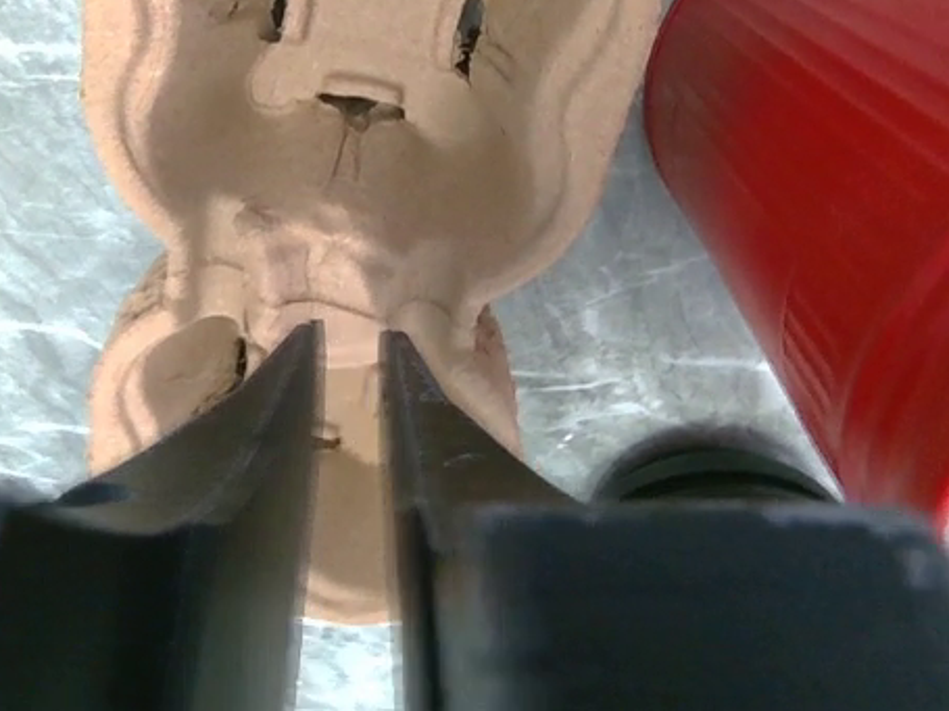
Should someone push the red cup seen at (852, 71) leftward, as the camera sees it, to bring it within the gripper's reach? yes
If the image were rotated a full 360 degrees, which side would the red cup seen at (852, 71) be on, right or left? right
